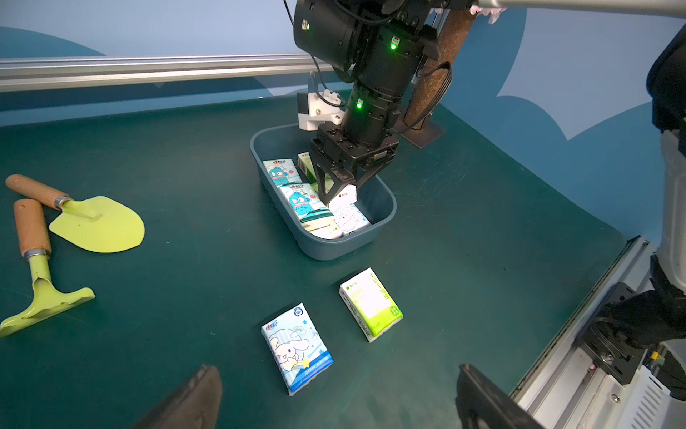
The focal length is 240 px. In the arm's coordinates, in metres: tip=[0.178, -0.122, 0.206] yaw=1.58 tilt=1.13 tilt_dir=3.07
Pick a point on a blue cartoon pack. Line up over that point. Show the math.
Blue cartoon pack: pixel (303, 358)
Where the gripper would land: (304, 405)
Gap right in the image ≈ -0.006 m
Gap up in the image ≈ 0.036 m
Image right, in the arm's axes = (cos(yaw), sin(yaw)) = (cos(1.58), sin(1.58)) = (-0.009, 1.000)
Image up, in the arm's axes = (-sin(yaw), cos(yaw)) = (-1.000, -0.009)
Move = gap right × image right + gap up × image up = -0.006 × (-0.009, 1.000) + 0.036 × (-1.000, -0.009) = (-0.036, -0.006) m
Target = tip + move = (0.178, -0.122) + (-0.036, -0.006) = (0.142, -0.128) m
Length of the move = √((-0.036)² + (-0.006)²) = 0.036 m
Lined up before moving (within 0.02 m)? 0.036 ≥ 0.02, so no
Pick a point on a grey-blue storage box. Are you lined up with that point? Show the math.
Grey-blue storage box: pixel (282, 142)
Where the gripper would land: (304, 405)
Gap right in the image ≈ -0.073 m
Gap up in the image ≈ 0.357 m
Image right, in the arm's axes = (cos(yaw), sin(yaw)) = (cos(1.58), sin(1.58)) = (-0.009, 1.000)
Image up, in the arm's axes = (-sin(yaw), cos(yaw)) = (-1.000, -0.009)
Move = gap right × image right + gap up × image up = -0.073 × (-0.009, 1.000) + 0.357 × (-1.000, -0.009) = (-0.356, -0.076) m
Target = tip + move = (0.178, -0.122) + (-0.356, -0.076) = (-0.178, -0.198) m
Length of the move = √((-0.356)² + (-0.076)²) = 0.364 m
Lined up (within 0.02 m)? 0.364 ≥ 0.02, so no
